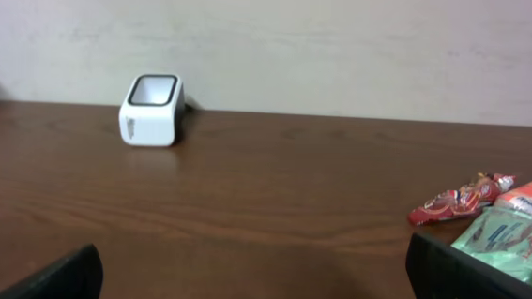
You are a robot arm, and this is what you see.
fingertips to the pale green packet at [505, 239] along approach axis:
154 mm
the pale green packet at [505, 239] lateral offset:
241 mm to the right
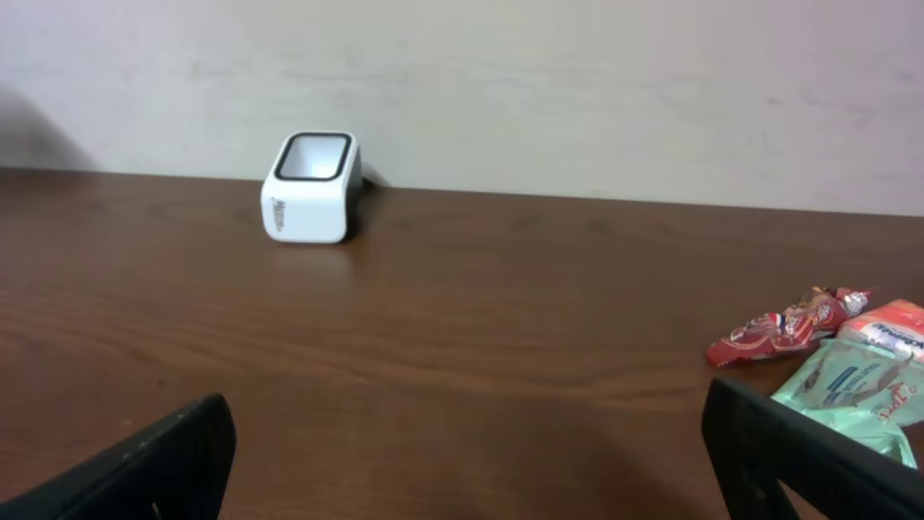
fingertips to the pale green packet at [852, 389] along approach axis:
154 mm
the pale green packet at [852, 389] lateral offset:
239 mm to the right
